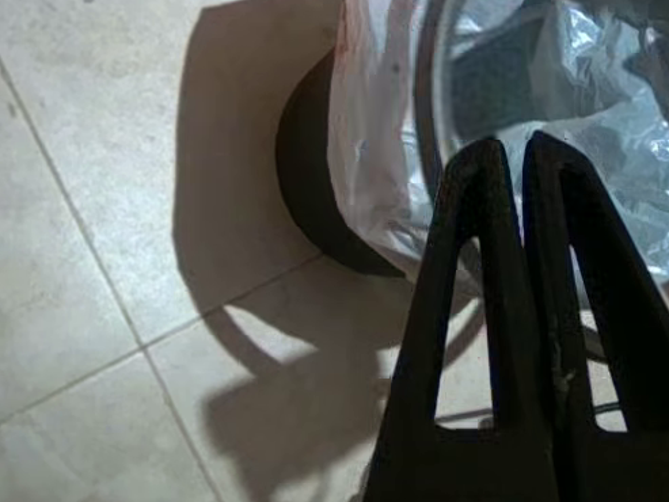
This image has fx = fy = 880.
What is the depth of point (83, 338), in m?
0.636
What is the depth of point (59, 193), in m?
0.641
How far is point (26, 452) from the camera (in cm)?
61.0
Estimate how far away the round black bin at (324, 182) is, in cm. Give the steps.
Physical size ~ 15.6 cm
Edges: (294, 87), (353, 271)
Size in the image = sqrt((353 - 294)**2 + (271 - 87)**2) = 193 px
Distance from the camera = focal length * physical size / size in the image = 880 * 15.6 / 193 = 71.1 cm
